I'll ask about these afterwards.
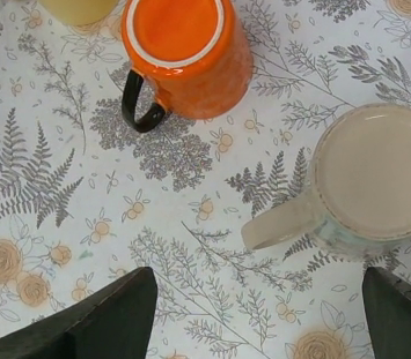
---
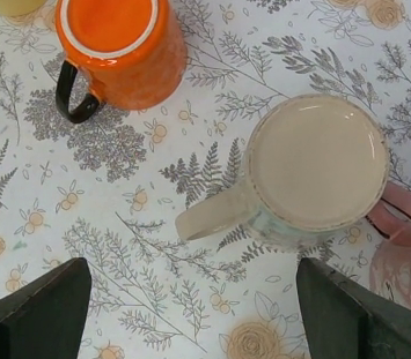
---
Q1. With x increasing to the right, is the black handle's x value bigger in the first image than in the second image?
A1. yes

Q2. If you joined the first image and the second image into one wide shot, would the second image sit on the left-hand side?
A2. no

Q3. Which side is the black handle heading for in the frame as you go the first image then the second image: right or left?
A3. left

